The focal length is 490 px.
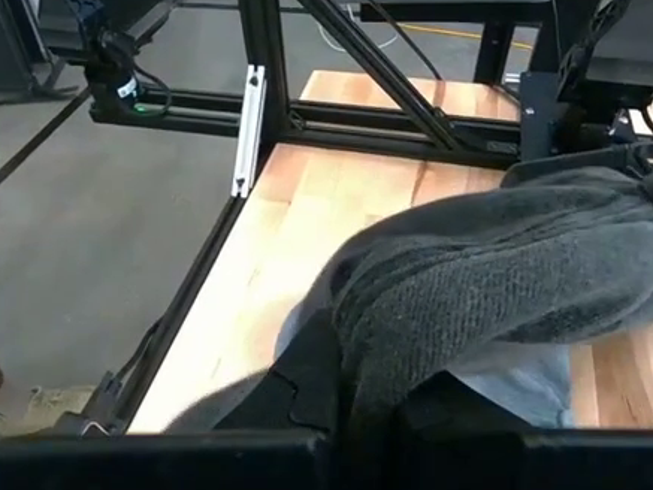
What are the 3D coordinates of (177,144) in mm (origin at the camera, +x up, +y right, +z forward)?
(462, -685, 2176)

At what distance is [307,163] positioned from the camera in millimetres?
614

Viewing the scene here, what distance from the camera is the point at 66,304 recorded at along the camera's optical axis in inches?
62.20

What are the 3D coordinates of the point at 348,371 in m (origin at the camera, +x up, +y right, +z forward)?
(-0.020, 0.003, 0.078)

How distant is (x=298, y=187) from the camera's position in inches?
22.98

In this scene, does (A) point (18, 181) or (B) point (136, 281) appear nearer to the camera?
(B) point (136, 281)

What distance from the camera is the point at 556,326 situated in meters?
0.090

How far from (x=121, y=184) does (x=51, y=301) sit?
60.9 centimetres

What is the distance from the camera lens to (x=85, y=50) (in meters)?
0.605

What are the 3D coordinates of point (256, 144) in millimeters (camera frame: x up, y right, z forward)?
(122, -86, 583)

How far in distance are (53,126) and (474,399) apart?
2.726 metres

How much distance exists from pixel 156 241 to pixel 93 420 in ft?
4.857

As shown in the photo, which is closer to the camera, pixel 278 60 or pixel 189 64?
pixel 278 60

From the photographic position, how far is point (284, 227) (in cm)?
53.8

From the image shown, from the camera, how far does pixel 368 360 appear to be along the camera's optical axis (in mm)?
79

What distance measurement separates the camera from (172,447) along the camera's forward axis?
0.112ft

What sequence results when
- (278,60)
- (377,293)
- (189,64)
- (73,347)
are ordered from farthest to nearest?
(189,64) → (73,347) → (278,60) → (377,293)

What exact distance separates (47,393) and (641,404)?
1293mm

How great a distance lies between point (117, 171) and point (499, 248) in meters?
2.210

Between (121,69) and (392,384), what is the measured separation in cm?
69.2

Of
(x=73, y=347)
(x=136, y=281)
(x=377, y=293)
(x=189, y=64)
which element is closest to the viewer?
(x=377, y=293)

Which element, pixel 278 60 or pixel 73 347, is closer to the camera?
pixel 278 60

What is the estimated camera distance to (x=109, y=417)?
1.238 feet
